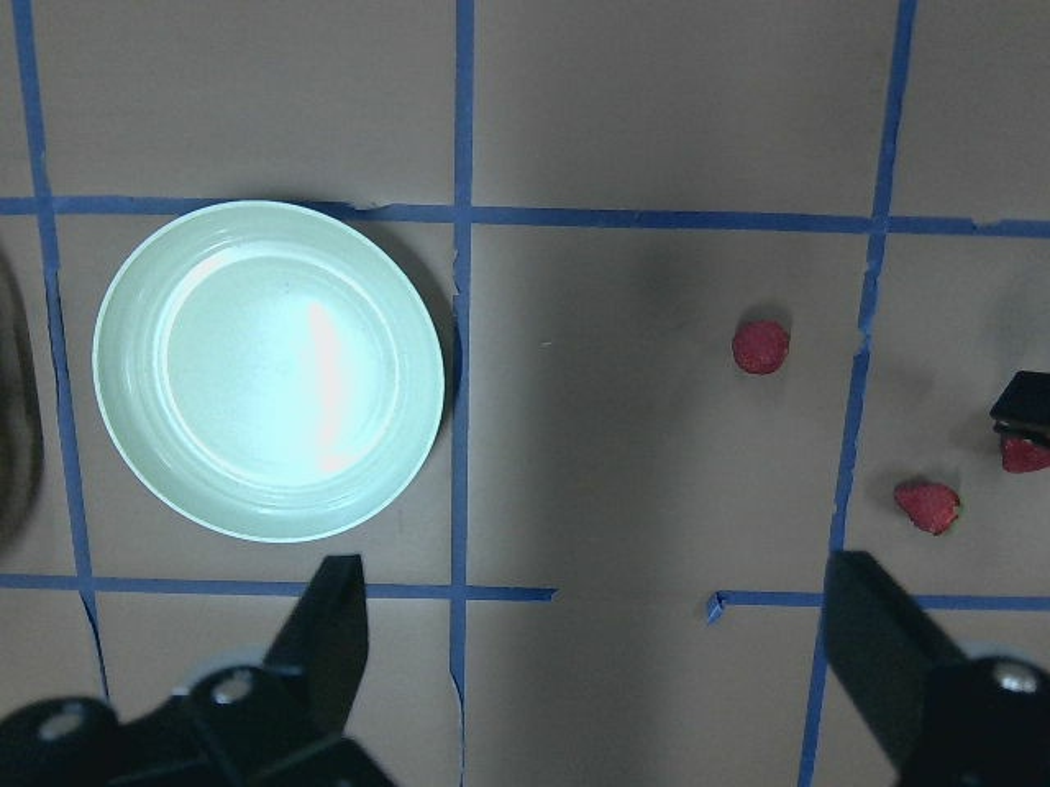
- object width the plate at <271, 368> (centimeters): 20
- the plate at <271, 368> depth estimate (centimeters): 45
